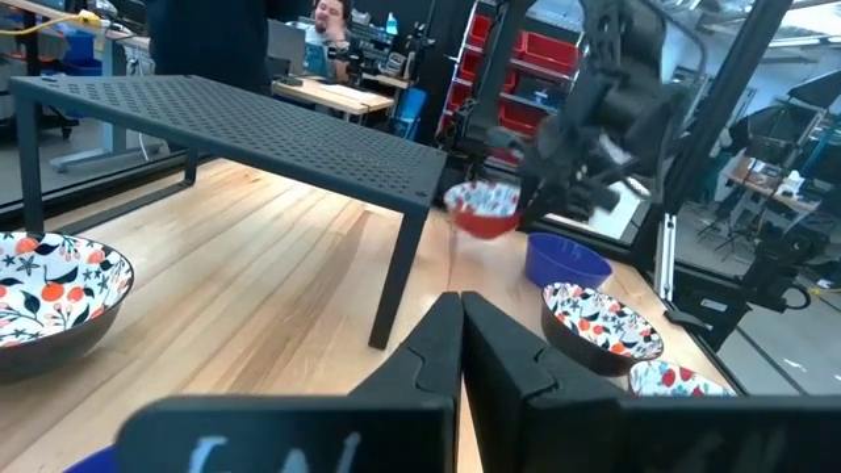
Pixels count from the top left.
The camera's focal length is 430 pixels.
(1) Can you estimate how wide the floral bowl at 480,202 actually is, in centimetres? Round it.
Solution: Looks like 9 cm.
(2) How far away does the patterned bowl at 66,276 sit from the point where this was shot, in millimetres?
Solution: It's 285 mm away.
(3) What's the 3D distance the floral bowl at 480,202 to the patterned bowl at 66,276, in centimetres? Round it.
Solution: Looks like 46 cm.
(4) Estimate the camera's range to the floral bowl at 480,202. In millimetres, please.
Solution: About 607 mm from the camera.
